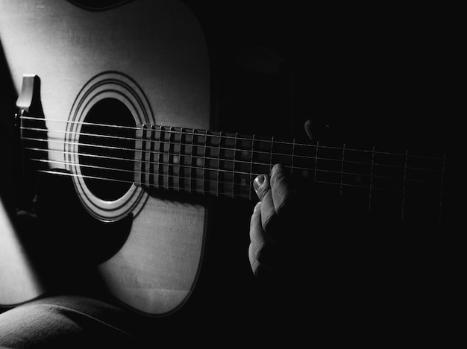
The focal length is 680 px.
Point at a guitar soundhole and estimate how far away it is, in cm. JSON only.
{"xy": [107, 149], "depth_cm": 65.0}
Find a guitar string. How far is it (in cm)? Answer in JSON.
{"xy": [217, 137], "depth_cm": 56.2}
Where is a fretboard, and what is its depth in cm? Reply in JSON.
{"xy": [302, 160], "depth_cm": 52.6}
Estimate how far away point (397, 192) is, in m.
0.498
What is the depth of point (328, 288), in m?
0.524
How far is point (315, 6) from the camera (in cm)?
60.4
